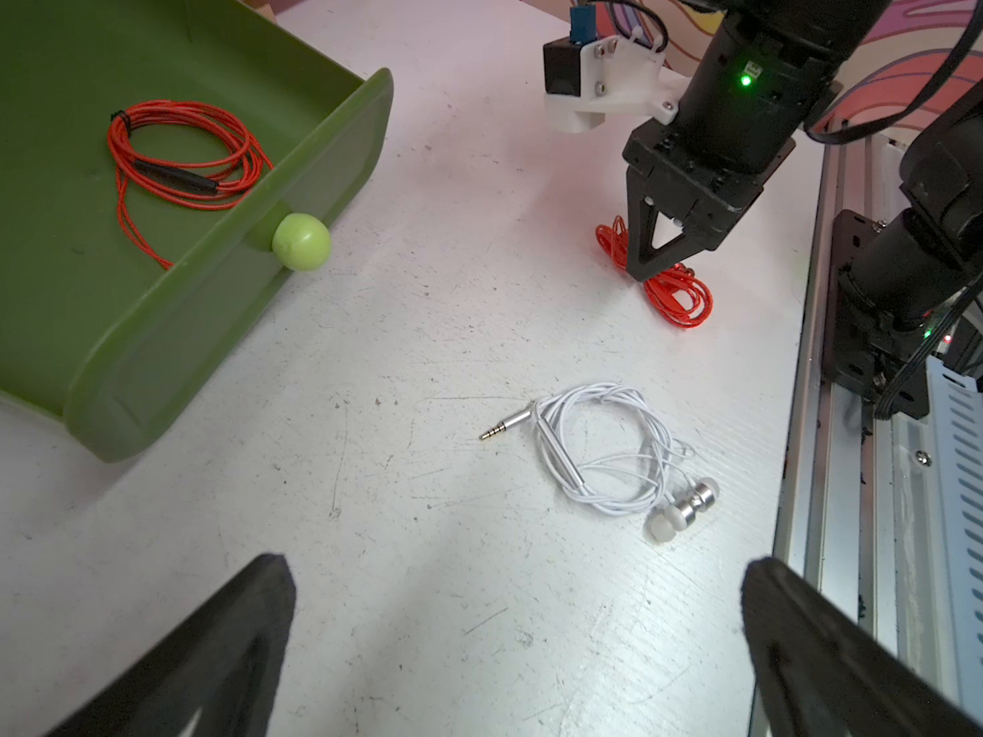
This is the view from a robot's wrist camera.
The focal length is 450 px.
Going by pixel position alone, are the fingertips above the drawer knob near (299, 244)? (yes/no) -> no
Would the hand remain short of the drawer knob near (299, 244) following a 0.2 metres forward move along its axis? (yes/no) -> no
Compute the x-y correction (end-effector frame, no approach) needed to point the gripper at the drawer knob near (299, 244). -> left 0.095 metres and up 0.032 metres
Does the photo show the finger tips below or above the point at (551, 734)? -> above
